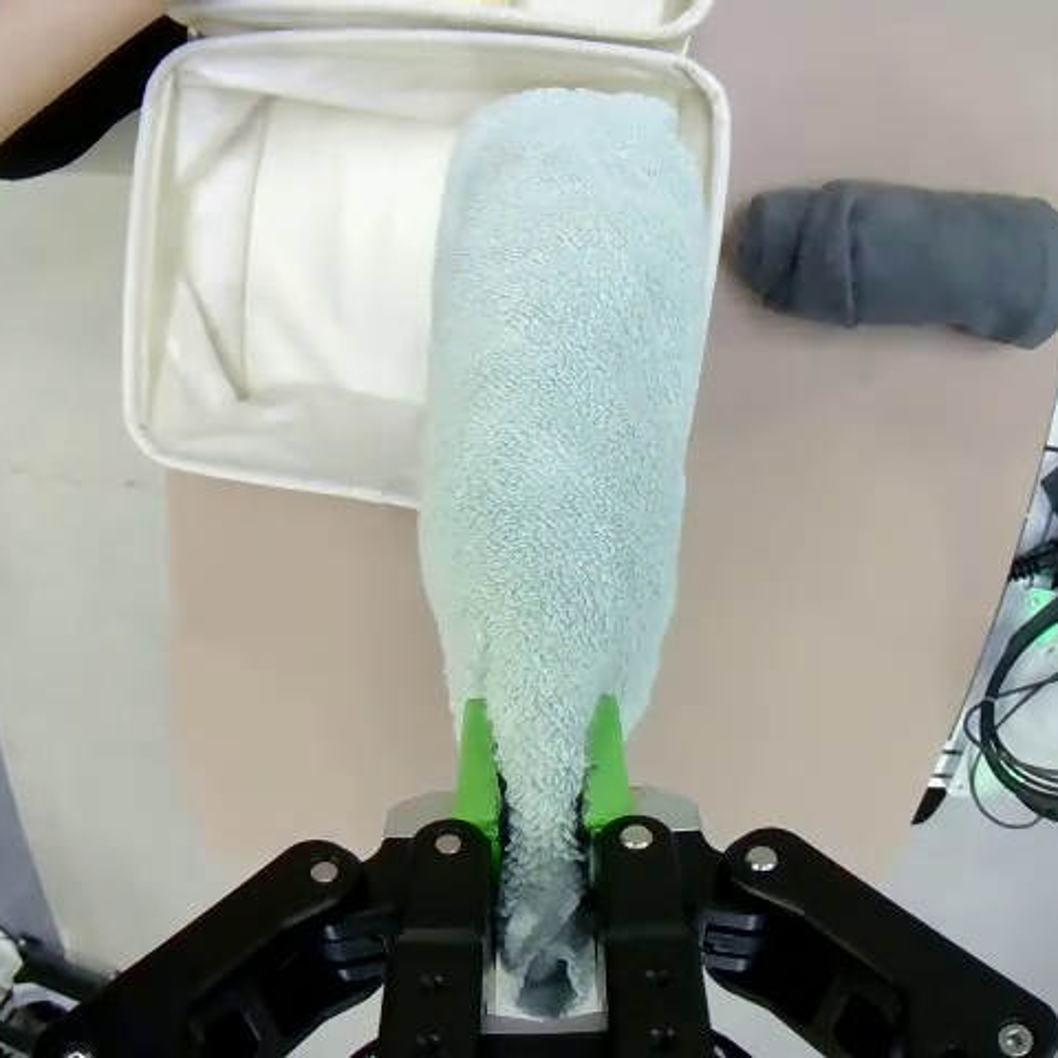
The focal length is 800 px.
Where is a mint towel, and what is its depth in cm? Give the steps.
Location: (574, 230)
Endpoints: (422, 543), (675, 559)
Span in pixels = sqrt((675 - 422)^2 + (559 - 543)^2) = 254 px
Real span: about 5.3 cm
Depth = focal length * real span / span in pixels = 800 * 5.3 / 254 = 16.7 cm
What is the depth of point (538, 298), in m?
0.170
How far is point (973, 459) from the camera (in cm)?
47.1
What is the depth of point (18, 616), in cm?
159.7
